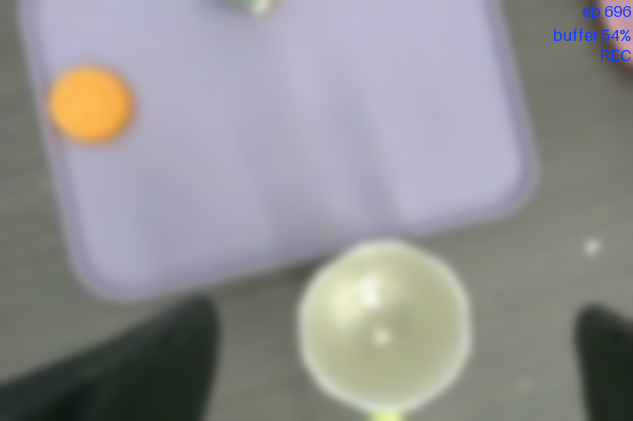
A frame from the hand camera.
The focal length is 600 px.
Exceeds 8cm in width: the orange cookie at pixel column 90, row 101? No.
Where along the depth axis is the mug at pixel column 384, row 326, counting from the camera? Measured from the camera, the mug at pixel column 384, row 326 is 39.4cm away.
